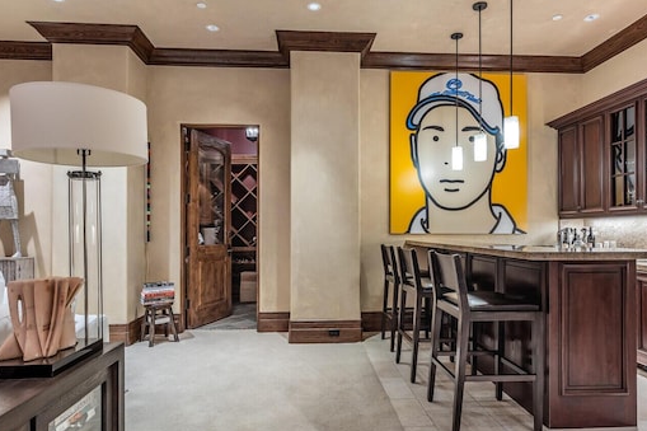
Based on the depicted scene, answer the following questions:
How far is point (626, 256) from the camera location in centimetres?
217

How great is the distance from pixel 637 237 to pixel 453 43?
278 centimetres

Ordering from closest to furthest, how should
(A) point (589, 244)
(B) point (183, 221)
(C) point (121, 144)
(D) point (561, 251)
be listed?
(C) point (121, 144)
(D) point (561, 251)
(A) point (589, 244)
(B) point (183, 221)

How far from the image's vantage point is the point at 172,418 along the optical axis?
8.47 ft

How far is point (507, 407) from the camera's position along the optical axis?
104 inches

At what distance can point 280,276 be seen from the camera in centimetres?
496

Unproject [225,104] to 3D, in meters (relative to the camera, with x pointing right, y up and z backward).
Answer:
(-1.13, 1.27, -5.01)

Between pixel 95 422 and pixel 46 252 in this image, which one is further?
pixel 46 252

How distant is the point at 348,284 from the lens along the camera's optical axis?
4456 millimetres

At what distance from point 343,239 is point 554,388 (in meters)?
2.52

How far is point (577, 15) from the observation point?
4.07m

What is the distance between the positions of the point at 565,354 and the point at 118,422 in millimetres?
2308

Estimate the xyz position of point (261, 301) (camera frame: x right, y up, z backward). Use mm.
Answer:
(-713, -998, -4900)

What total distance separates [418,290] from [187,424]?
6.08ft

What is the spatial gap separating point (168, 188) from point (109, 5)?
1864mm

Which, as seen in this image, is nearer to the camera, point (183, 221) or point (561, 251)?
point (561, 251)

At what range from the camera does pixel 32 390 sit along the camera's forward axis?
4.52 feet

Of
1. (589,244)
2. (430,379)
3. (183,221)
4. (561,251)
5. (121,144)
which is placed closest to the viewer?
(121,144)

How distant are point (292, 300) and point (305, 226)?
78 centimetres

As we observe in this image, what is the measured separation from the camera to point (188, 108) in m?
4.99

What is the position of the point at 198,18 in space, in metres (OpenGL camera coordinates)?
(-1.20, 1.90, -4.23)

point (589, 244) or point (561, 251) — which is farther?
point (589, 244)

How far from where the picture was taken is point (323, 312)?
4.43m
